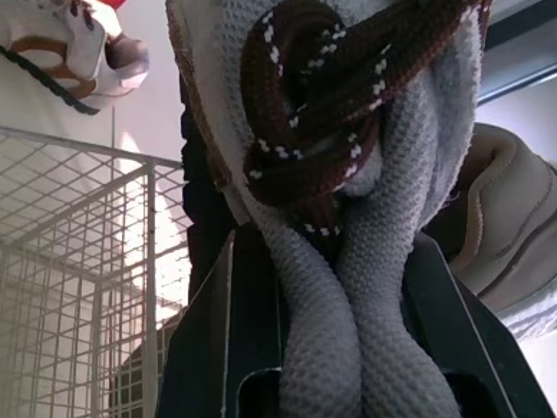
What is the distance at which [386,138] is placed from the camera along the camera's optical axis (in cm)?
6.7

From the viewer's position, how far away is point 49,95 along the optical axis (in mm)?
421

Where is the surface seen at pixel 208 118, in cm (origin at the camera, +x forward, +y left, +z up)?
(7.3, 0.9, 1.2)

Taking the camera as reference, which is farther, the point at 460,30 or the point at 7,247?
the point at 7,247

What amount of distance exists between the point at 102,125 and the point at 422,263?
0.43 m

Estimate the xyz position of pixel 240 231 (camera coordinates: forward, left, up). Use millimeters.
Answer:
(78, 6, -3)

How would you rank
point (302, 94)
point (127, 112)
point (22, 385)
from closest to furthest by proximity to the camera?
point (302, 94) < point (22, 385) < point (127, 112)

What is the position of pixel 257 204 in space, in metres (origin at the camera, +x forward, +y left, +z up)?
(0.069, 0.003, 0.001)

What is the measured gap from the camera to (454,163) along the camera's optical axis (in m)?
0.07

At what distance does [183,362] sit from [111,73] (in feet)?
1.26

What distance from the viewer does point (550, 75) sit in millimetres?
1099

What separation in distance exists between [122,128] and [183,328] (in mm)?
442

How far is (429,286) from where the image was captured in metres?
0.07

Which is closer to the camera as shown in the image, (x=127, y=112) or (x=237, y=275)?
(x=237, y=275)

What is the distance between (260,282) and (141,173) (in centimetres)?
20.0

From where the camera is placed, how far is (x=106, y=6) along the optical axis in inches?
16.70

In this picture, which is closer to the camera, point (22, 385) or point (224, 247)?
point (224, 247)

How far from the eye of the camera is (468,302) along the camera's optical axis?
7.0cm

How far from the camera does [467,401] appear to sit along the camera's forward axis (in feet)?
0.20

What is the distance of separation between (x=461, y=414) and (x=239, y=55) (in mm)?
49

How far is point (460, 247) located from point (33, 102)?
32.0 centimetres

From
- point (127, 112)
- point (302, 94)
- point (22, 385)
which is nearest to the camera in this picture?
point (302, 94)

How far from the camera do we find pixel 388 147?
0.07 meters
